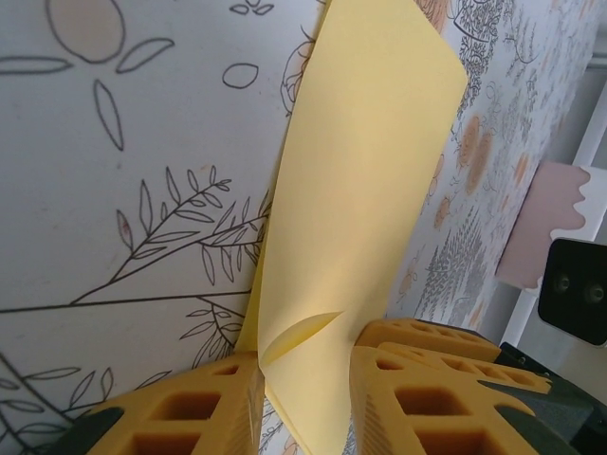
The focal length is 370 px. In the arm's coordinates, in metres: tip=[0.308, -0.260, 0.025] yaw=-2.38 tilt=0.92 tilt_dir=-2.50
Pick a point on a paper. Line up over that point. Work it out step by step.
Paper: at (370, 171)
Going straight down, the gripper lands at: (269, 343)
Gap right in the image ≈ 0.049 m
Gap up in the image ≈ 0.033 m
Image right, in the arm's axes = (cos(yaw), sin(yaw)) = (cos(-2.38), sin(-2.38)) = (-0.724, -0.690)
Image up, in the arm's axes = (-sin(yaw), cos(yaw)) = (0.690, -0.724)
Move = gap right × image right + gap up × image up = 0.049 × (-0.724, -0.690) + 0.033 × (0.690, -0.724) = (-0.013, -0.058) m
New position = tip + move = (0.308, -0.260) + (-0.013, -0.058) = (0.295, -0.318) m
Length of the move = √((-0.013)² + (-0.058)²) = 0.059 m
Lined up before moving (within 0.02 m)? 0.059 ≥ 0.02, so no
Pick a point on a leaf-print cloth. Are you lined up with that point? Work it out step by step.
Leaf-print cloth: at (143, 190)
Going straight down, the gripper lands at: (269, 343)
Gap right in the image ≈ -0.022 m
Gap up in the image ≈ 0.053 m
Image right, in the arm's axes = (cos(yaw), sin(yaw)) = (cos(-2.38), sin(-2.38)) = (-0.724, -0.690)
Image up, in the arm's axes = (-sin(yaw), cos(yaw)) = (0.690, -0.724)
Move = gap right × image right + gap up × image up = -0.022 × (-0.724, -0.690) + 0.053 × (0.690, -0.724) = (0.052, -0.023) m
New position = tip + move = (0.308, -0.260) + (0.052, -0.023) = (0.360, -0.283) m
Length of the move = √(0.052² + (-0.023)²) = 0.057 m
Lined up (within 0.02 m)? 0.057 ≥ 0.02, so no
